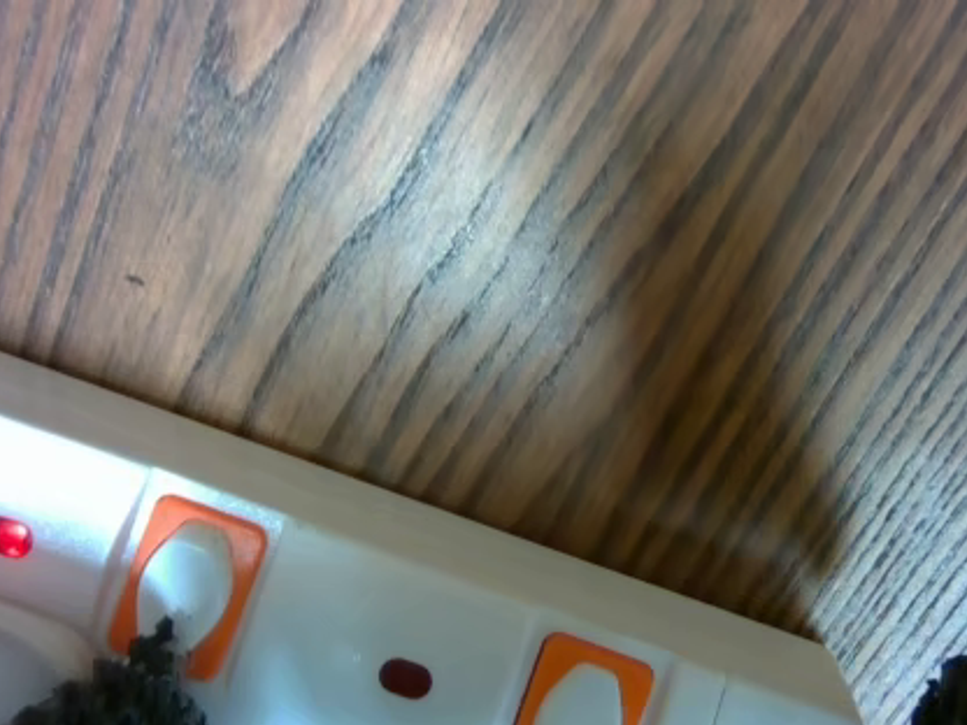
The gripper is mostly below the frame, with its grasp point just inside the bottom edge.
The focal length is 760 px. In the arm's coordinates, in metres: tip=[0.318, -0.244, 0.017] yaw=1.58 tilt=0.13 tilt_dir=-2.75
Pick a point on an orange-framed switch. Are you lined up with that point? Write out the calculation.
Orange-framed switch: pixel (582, 712)
Spot straight below the gripper: (570, 677)
Offset right in the picture ≈ 0.002 m
Offset up in the picture ≈ -0.005 m
Picture right, in the arm's axes = (cos(yaw), sin(yaw)) = (cos(1.58), sin(1.58)) = (-0.009, 1.000)
Picture up, in the arm's axes = (-sin(yaw), cos(yaw)) = (-1.000, -0.009)
Move = offset right × picture right + offset up × picture up = 0.002 × (-0.009, 1.000) + (-0.005) × (-1.000, -0.009) = (0.005, 0.002) m
Goal = tip + move = (0.318, -0.244) + (0.005, 0.002) = (0.323, -0.242) m
Distance to move = √(0.005² + 0.002²) = 0.005 m
Lined up (within 0.02 m)? 0.005 < 0.02, so yes
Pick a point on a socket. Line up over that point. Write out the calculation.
Socket: pixel (765, 721)
Spot straight below the gripper: (570, 677)
Offset right in the picture ≈ 0.026 m
Offset up in the picture ≈ -0.006 m
Picture right, in the arm's axes = (cos(yaw), sin(yaw)) = (cos(1.58), sin(1.58)) = (-0.009, 1.000)
Picture up, in the arm's axes = (-sin(yaw), cos(yaw)) = (-1.000, -0.009)
Move = offset right × picture right + offset up × picture up = 0.026 × (-0.009, 1.000) + (-0.006) × (-1.000, -0.009) = (0.006, 0.026) m
Goal = tip + move = (0.318, -0.244) + (0.006, 0.026) = (0.324, -0.218) m
Distance to move = √(0.006² + 0.026²) = 0.027 m
Lined up before the move (within 0.02 m)? 0.027 ≥ 0.02, so no
